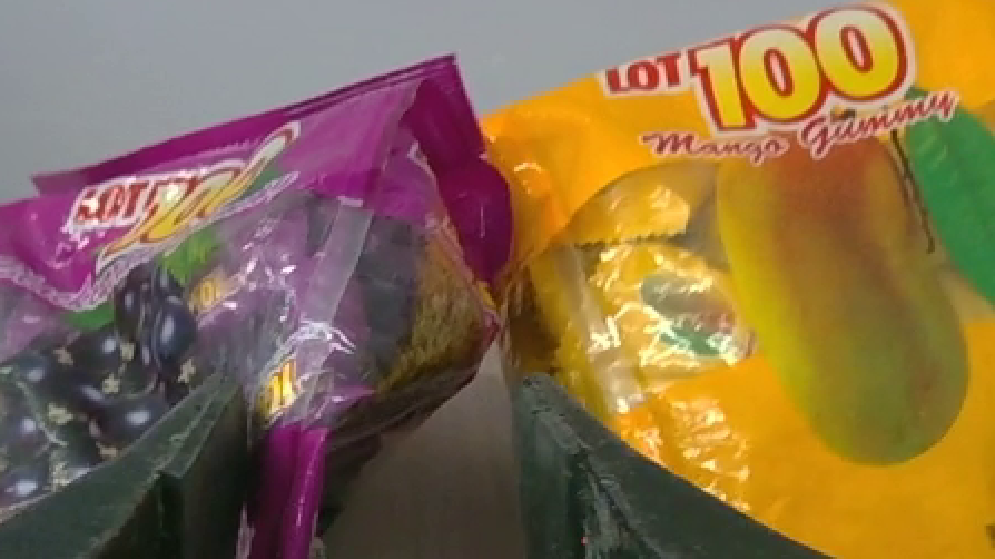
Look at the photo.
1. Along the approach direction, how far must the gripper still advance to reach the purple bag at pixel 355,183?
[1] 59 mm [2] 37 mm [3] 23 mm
[2]
